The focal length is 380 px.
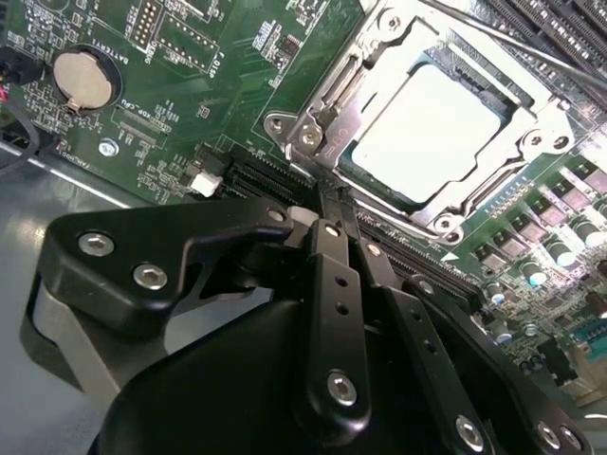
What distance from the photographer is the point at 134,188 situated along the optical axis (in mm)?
164

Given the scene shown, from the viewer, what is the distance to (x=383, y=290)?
0.10 metres

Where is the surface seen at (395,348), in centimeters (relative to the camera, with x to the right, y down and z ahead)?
(2.1, 2.8, 8.5)

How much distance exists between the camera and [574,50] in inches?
4.86

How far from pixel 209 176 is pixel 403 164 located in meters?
0.07

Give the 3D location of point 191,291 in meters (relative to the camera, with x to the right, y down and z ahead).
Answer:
(-0.027, 0.016, 0.092)

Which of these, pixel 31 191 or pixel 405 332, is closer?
pixel 405 332

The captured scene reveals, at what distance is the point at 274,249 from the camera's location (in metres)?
0.11

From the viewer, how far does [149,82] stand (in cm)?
13.7

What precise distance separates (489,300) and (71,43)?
207mm

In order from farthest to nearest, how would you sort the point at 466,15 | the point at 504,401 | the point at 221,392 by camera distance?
the point at 466,15
the point at 504,401
the point at 221,392

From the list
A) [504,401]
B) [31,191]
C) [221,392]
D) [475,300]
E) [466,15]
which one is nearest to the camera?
[221,392]

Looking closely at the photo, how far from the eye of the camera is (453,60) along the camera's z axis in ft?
0.41

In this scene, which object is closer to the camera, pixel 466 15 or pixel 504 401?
pixel 504 401

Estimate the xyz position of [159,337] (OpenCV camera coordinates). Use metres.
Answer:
(-0.027, 0.022, 0.072)

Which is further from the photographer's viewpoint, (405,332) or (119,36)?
(119,36)

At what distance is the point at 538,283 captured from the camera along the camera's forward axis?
17.5cm

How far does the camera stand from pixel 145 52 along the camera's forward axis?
0.430 ft

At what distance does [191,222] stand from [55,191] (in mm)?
92

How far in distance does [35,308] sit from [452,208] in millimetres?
147

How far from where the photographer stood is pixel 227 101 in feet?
0.46

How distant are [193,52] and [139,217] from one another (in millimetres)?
75

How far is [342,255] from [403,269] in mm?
80
